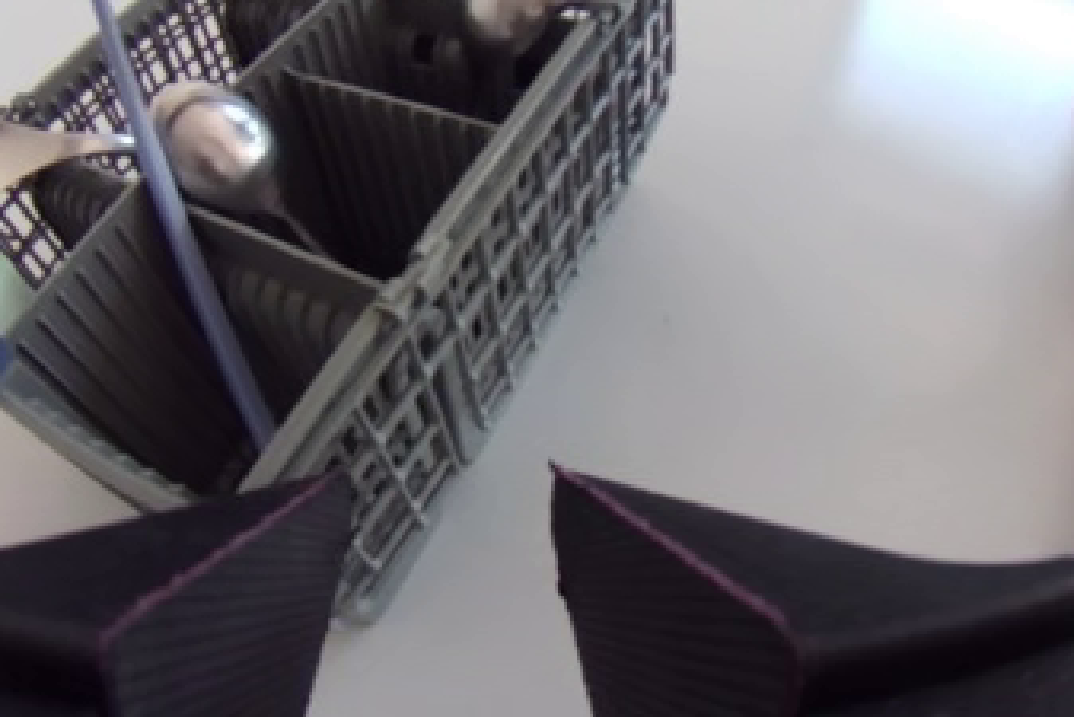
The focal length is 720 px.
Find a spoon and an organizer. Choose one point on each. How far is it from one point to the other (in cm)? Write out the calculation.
Spoon: at (218, 138), depth ≈ 16.8 cm
Organizer: at (466, 224), depth ≈ 15.6 cm
Offset in the image plane ≈ 6.4 cm
Depth offset = 16.8 - 15.6 = 1.2 cm
Distance = sqrt(offset in the image plane^2 + depth offset^2) = sqrt(6.4^2 + 1.2^2) = 6.5 cm
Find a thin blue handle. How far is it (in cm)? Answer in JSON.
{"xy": [164, 189], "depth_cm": 16.1}
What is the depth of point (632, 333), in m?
0.26
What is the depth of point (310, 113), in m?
0.20
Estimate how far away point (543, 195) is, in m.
0.18
